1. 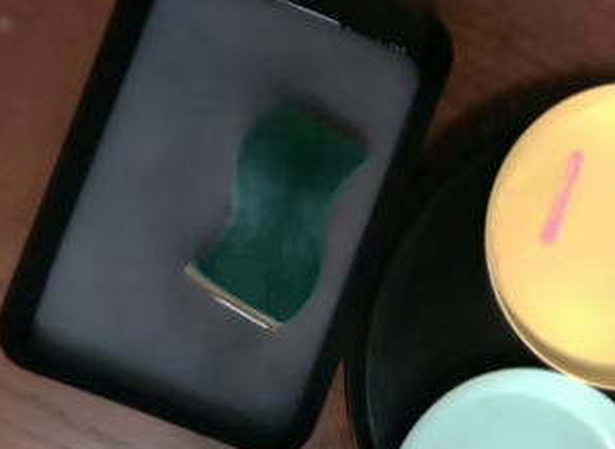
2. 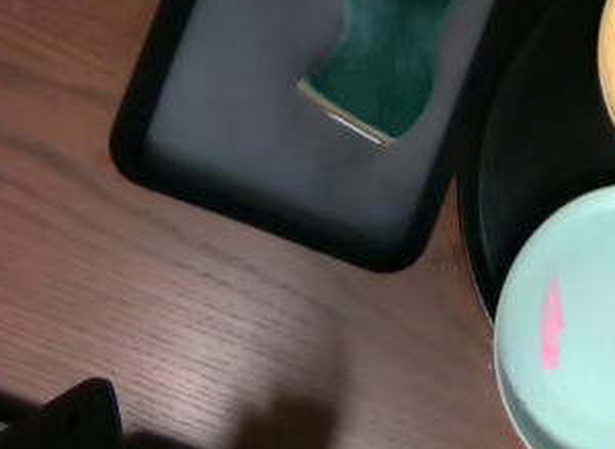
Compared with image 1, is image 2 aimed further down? Yes
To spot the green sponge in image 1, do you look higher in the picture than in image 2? No
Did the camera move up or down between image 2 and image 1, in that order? Up
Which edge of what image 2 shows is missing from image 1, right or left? Left
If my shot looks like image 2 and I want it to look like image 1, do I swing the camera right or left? Right
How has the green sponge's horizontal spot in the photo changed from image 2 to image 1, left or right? Left
